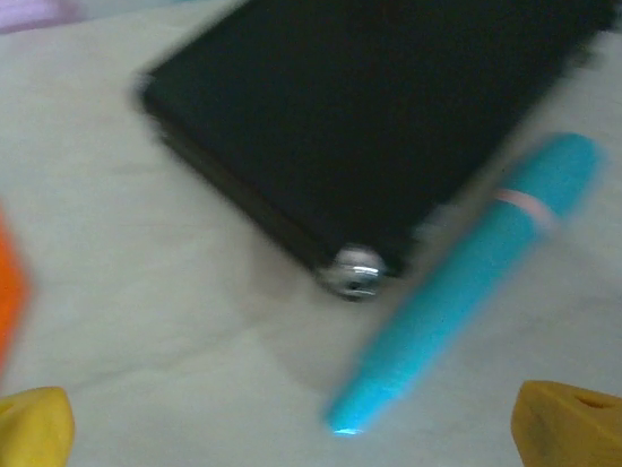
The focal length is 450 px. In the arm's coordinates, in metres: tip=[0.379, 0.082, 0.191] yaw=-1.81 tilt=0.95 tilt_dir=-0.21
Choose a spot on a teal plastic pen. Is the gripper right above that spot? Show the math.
Teal plastic pen: at (459, 296)
Spot straight below the gripper: (302, 452)
Gap right in the picture ≈ 0.088 m
Gap up in the picture ≈ 0.076 m
Picture right, in the arm's axes = (cos(yaw), sin(yaw)) = (cos(-1.81), sin(-1.81)) = (-0.237, -0.972)
Picture up, in the arm's axes = (-sin(yaw), cos(yaw)) = (0.972, -0.237)
Move = gap right × picture right + gap up × picture up = 0.088 × (-0.237, -0.972) + 0.076 × (0.972, -0.237) = (0.053, -0.104) m
New position = tip + move = (0.379, 0.082) + (0.053, -0.104) = (0.432, -0.022) m
Distance to move = √(0.053² + (-0.104)²) = 0.117 m
Lined up (within 0.02 m)? 0.117 ≥ 0.02, so no
